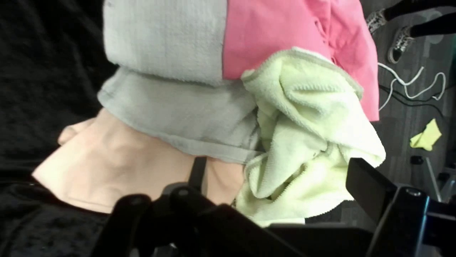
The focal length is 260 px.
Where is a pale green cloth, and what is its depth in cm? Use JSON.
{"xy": [319, 132], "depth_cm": 22.9}
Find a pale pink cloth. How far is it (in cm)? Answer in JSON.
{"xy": [111, 162], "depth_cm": 26.8}
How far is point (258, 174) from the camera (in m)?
0.282
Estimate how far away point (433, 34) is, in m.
1.671
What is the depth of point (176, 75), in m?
0.261
